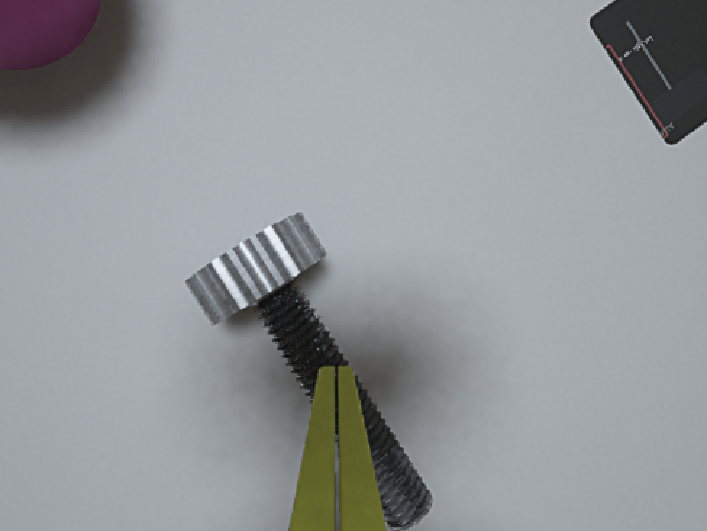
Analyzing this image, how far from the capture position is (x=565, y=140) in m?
0.188

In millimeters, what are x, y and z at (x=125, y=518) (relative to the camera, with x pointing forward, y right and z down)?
(173, -71, 78)

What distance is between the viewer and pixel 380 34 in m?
0.181

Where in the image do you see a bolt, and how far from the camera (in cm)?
(306, 343), 15.5 cm

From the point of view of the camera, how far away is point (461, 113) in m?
0.184

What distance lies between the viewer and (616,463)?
191 millimetres

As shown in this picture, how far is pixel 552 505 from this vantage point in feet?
0.617

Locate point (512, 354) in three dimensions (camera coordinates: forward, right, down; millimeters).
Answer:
(186, 54, 30)

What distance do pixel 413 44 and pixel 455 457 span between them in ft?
0.456

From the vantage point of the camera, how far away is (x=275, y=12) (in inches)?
6.99

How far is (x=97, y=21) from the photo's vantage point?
0.172 m

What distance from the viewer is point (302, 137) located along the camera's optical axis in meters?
0.179

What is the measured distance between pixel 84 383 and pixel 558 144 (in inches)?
6.84

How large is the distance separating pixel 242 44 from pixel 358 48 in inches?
1.49

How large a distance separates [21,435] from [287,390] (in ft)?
0.267
